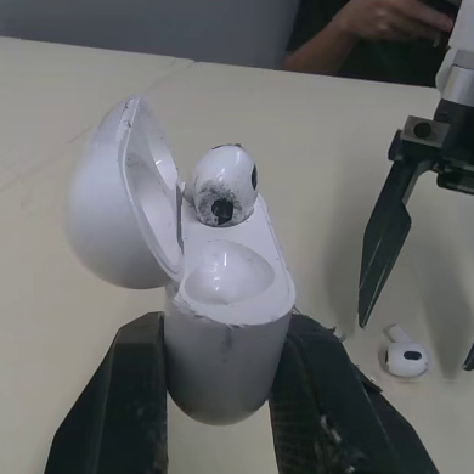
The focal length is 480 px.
est. distance the white earbud at pixel [407, 356] to the case lid at pixel [125, 193] (centimetres) = 18
the case lid range from camera (centimetres) = 6
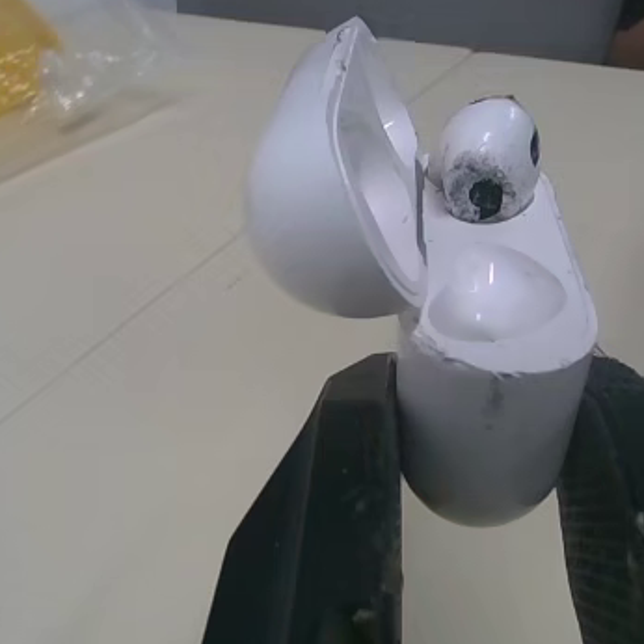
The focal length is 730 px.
the case lid range from camera (centimetres) = 7
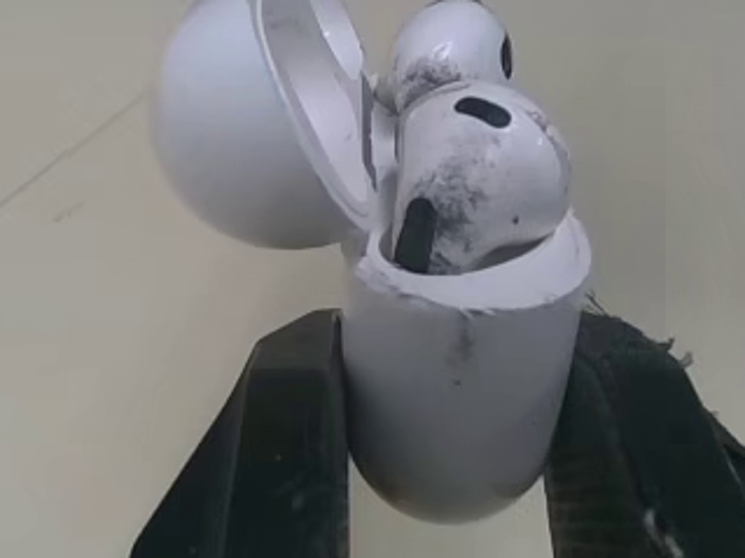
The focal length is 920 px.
the case lid range from camera (centimetres) = 7
